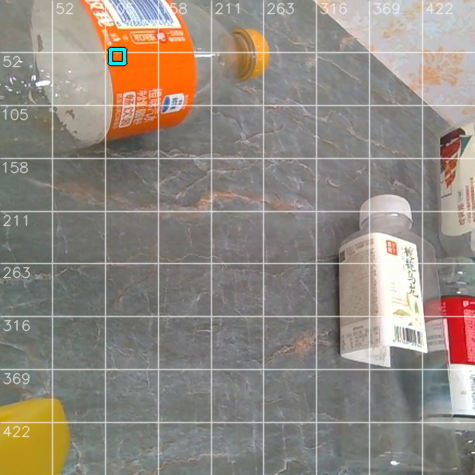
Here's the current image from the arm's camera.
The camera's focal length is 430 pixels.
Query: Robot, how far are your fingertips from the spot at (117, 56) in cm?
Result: 16.8cm
